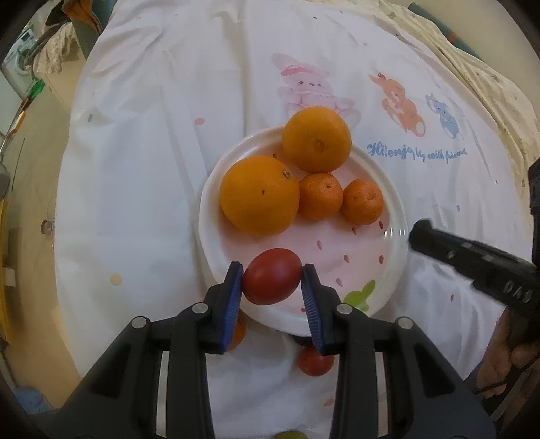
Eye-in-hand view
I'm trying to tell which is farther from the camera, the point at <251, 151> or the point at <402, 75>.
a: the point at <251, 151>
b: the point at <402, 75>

b

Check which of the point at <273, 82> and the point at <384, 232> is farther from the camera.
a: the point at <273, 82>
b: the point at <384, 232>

a

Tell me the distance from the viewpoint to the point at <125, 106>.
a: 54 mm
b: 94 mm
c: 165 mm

c

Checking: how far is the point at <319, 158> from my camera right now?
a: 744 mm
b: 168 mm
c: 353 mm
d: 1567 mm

b

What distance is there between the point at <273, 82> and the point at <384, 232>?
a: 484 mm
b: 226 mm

b

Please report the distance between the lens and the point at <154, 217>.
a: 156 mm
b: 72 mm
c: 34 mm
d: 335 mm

a

